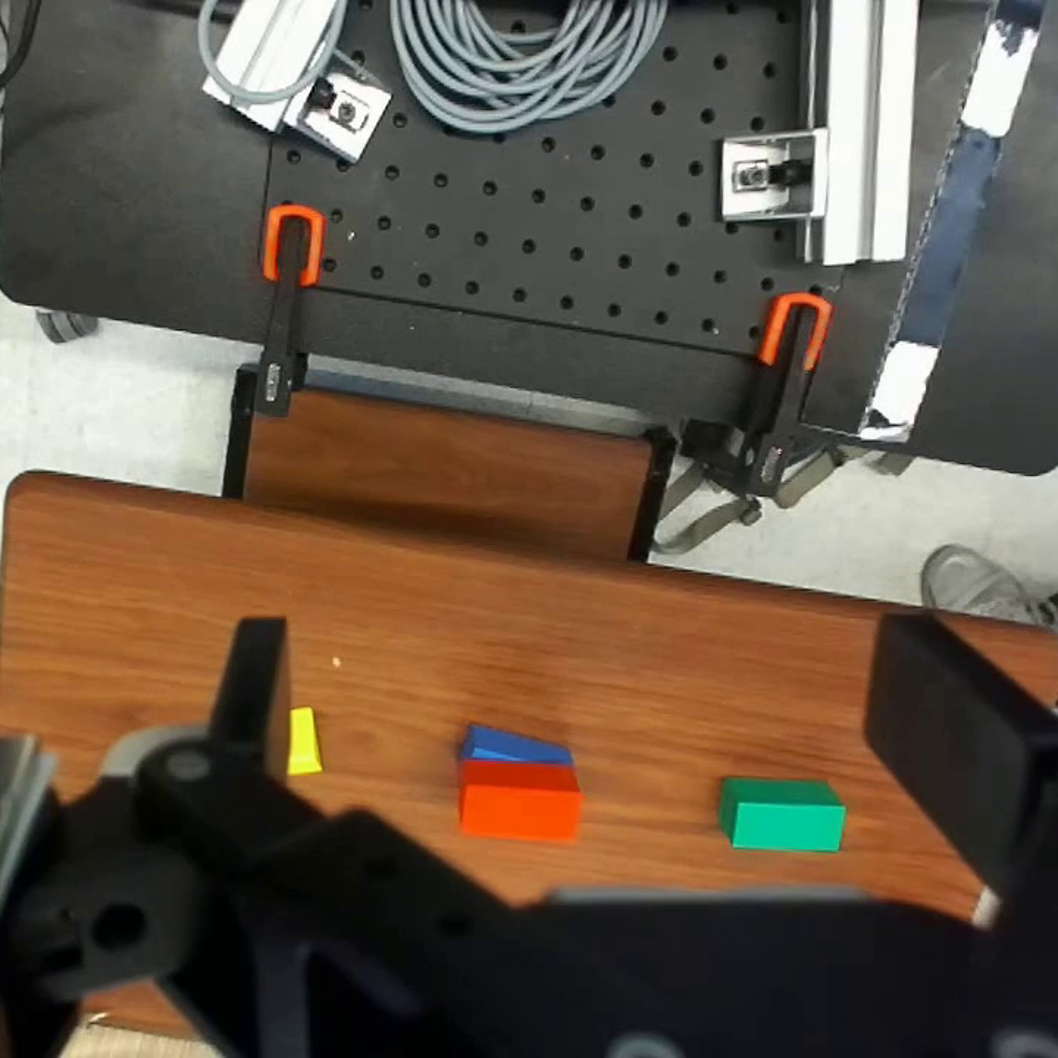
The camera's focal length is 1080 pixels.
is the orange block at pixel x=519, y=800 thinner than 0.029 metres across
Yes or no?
No
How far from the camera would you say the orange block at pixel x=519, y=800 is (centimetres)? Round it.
59 centimetres
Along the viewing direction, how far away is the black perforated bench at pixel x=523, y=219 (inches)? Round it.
22 inches
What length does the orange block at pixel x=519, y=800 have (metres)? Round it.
0.07 metres
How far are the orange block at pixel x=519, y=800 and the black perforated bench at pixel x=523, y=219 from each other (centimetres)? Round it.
31 centimetres
